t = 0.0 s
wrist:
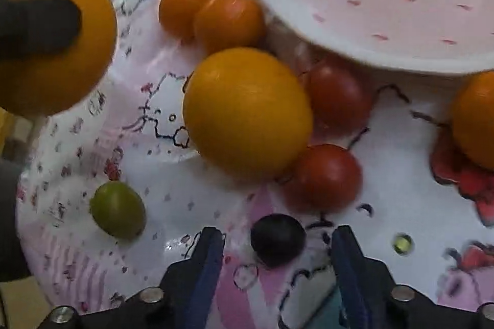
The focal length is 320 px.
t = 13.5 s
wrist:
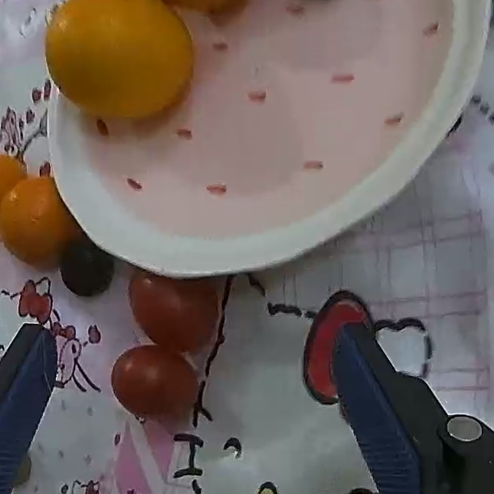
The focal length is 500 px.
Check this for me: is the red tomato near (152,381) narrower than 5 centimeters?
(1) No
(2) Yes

2

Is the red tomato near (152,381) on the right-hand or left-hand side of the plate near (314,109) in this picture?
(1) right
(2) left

2

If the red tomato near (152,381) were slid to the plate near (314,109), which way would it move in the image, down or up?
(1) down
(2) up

2

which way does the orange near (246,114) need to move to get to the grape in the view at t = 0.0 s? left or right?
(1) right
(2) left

2

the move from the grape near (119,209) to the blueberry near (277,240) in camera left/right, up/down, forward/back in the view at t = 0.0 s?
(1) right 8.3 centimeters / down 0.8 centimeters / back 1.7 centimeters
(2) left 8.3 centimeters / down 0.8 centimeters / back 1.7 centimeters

1

